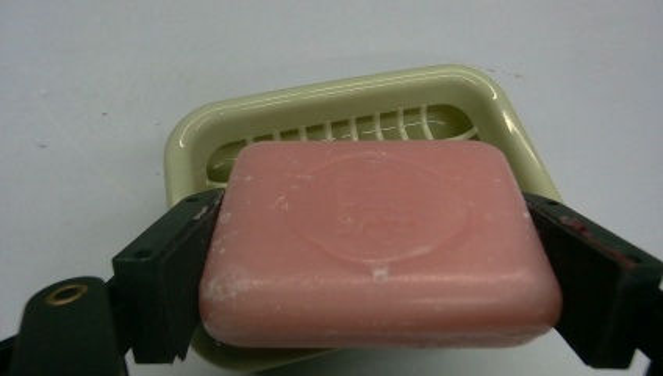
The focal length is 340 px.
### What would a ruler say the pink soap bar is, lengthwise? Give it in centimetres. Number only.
7.0

